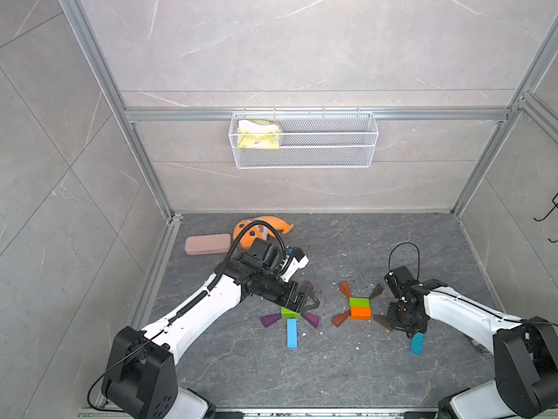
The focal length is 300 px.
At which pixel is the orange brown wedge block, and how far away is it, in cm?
(343, 287), 98.8 cm
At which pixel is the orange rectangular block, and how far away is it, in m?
(357, 313), 0.917 m
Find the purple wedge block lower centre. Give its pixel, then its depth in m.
(314, 320), 0.920 m
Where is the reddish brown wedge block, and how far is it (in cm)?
(338, 320), 91.2 cm
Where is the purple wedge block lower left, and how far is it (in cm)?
(267, 320), 91.9 cm
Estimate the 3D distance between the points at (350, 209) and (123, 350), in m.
0.99
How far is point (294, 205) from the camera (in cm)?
124.9
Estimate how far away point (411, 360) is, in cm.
85.9
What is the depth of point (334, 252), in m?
1.11
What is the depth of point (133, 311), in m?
1.01
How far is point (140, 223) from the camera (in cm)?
105.5
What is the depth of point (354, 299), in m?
0.96
